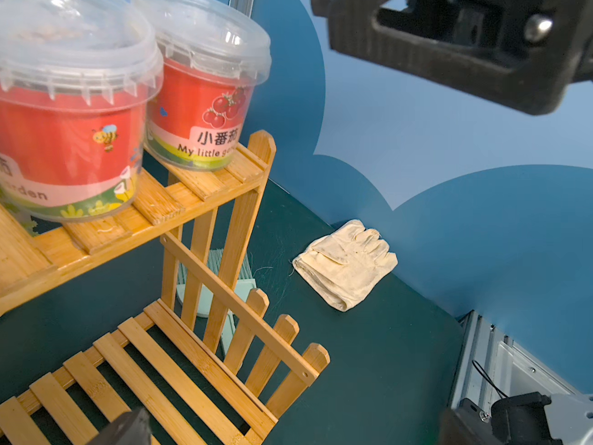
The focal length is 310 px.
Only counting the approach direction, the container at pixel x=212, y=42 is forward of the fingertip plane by 10.0cm.
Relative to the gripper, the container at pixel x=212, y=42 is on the left.
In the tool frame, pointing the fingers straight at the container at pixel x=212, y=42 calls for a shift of 3.6cm left and 10.2cm up.
